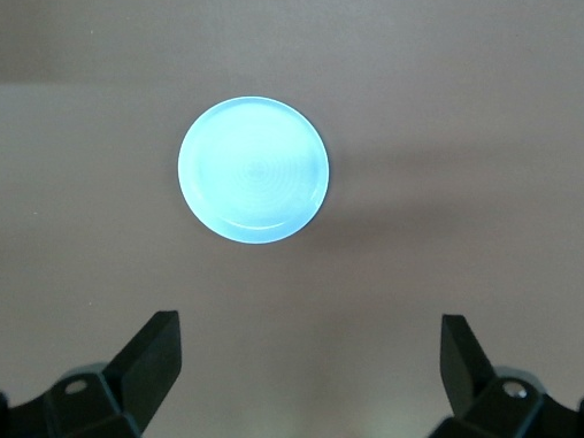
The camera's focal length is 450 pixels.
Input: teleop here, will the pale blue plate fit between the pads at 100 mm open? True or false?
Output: False
